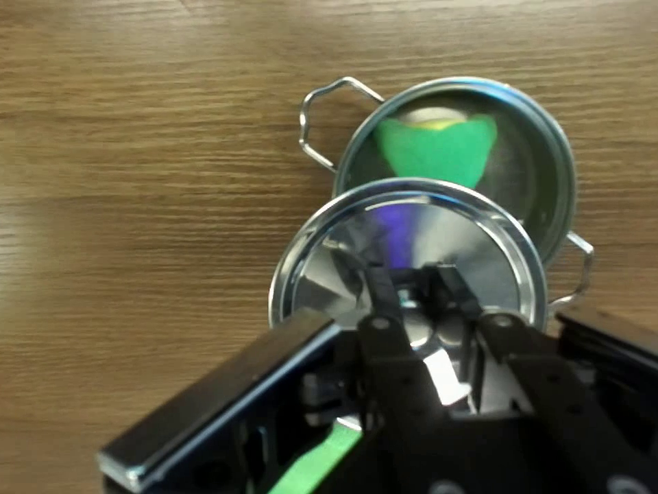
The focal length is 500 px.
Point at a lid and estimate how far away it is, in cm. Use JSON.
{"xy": [413, 221], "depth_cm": 17.7}
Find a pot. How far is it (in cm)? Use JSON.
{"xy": [526, 177], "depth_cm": 21.2}
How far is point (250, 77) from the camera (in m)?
0.226
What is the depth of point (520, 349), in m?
0.112
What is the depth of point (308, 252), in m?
0.181
